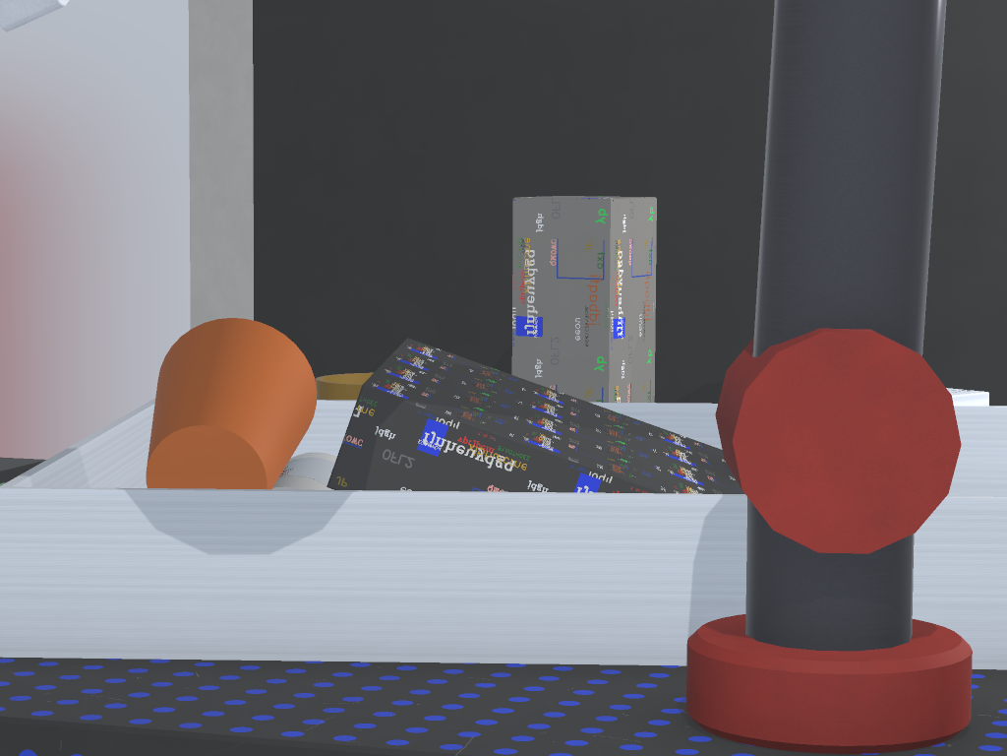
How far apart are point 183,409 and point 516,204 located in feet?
1.665

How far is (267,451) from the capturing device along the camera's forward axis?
112.9cm

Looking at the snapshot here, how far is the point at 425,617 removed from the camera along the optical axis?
108.1 cm

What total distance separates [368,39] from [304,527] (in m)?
0.821

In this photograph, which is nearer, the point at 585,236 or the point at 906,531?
the point at 906,531

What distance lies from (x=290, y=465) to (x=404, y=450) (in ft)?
0.510

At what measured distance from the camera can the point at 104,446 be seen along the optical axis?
4.260 ft

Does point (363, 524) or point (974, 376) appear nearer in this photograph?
point (363, 524)

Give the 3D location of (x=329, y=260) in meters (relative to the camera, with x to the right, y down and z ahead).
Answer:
(-0.131, -0.089, 1.861)

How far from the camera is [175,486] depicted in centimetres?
112.5

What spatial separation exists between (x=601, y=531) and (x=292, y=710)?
0.549 feet

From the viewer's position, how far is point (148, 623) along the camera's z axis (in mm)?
1085

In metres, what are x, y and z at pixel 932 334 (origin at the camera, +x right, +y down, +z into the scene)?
(0.301, -0.031, 1.728)

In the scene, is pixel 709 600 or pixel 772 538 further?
pixel 709 600

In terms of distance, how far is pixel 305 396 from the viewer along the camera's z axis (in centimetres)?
119.6

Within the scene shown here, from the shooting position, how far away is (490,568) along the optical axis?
1.078 meters

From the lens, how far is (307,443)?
147.4 cm

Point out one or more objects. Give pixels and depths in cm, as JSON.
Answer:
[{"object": "cup", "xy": [229, 408], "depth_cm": 113.0}]
